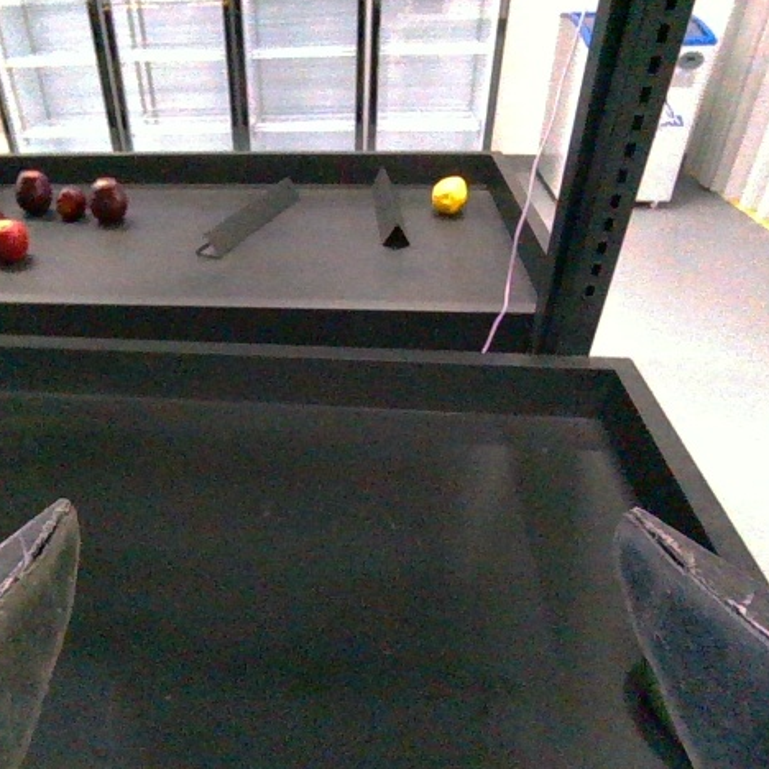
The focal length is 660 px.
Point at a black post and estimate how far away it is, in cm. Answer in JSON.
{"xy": [644, 13], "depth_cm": 55.3}
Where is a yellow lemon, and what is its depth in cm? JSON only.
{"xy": [451, 189], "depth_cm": 127.9}
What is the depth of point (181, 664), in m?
0.51
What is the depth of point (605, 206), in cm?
65.5
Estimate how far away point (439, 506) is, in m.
0.65
